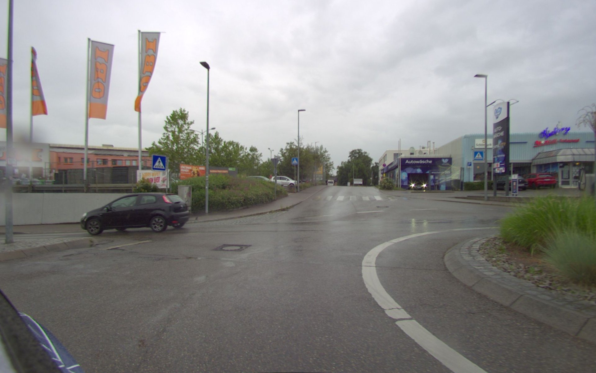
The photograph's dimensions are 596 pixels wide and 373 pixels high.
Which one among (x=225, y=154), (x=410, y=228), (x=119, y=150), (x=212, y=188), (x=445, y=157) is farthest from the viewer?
(x=119, y=150)

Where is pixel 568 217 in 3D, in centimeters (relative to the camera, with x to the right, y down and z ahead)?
(496, 56, 559)

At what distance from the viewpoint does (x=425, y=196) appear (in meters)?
25.1

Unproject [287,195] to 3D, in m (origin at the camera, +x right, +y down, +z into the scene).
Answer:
(-0.48, 0.80, 26.65)

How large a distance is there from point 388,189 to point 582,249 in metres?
32.4

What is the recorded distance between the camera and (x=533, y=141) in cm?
3404

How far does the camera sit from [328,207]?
1964cm

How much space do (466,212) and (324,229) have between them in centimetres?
881

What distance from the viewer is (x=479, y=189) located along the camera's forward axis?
34353 mm

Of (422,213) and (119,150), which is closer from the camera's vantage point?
(422,213)

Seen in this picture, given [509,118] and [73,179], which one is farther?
[509,118]

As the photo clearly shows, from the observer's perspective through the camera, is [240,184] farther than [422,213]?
Yes

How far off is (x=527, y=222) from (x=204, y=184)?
16850mm

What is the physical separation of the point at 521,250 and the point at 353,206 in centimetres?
1316

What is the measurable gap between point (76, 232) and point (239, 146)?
47.9 m

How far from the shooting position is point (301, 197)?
2678 cm

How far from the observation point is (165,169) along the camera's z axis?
52.5ft

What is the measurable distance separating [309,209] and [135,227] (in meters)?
10.4

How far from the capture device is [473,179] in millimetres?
35221

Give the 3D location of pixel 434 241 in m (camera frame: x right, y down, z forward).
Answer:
(3.73, 1.45, 8.19)

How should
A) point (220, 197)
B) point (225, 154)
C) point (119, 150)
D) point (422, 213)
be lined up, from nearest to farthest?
point (422, 213) < point (220, 197) < point (225, 154) < point (119, 150)

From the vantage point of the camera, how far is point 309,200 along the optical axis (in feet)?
81.1

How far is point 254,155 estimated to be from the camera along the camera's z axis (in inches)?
3073
